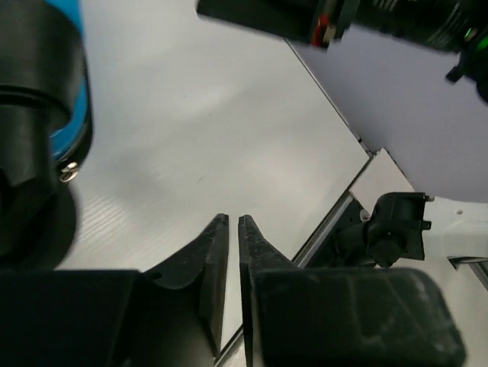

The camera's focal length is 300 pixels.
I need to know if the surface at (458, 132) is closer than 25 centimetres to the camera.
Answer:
no
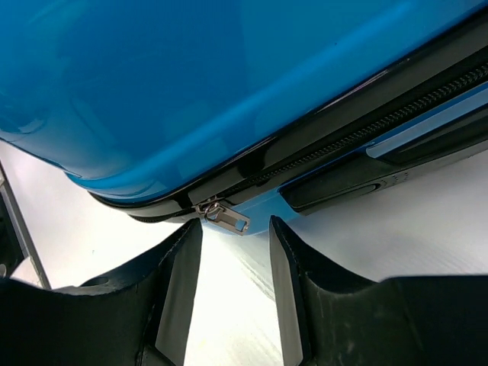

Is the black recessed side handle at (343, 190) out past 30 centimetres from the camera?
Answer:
no
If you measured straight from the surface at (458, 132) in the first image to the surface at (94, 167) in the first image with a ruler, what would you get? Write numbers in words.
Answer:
sixty-two centimetres
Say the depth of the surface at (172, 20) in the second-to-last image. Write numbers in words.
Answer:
forty-eight centimetres
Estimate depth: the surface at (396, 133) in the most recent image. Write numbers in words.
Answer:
fourteen centimetres
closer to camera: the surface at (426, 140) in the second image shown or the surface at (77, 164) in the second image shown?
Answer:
the surface at (77, 164) in the second image shown
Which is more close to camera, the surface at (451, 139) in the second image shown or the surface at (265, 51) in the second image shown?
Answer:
the surface at (265, 51) in the second image shown
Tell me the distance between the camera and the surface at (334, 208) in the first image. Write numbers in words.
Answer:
fifty-three centimetres
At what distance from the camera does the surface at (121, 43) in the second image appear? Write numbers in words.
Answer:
eight centimetres
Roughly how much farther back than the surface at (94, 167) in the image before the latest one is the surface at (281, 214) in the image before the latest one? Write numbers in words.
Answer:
thirteen centimetres
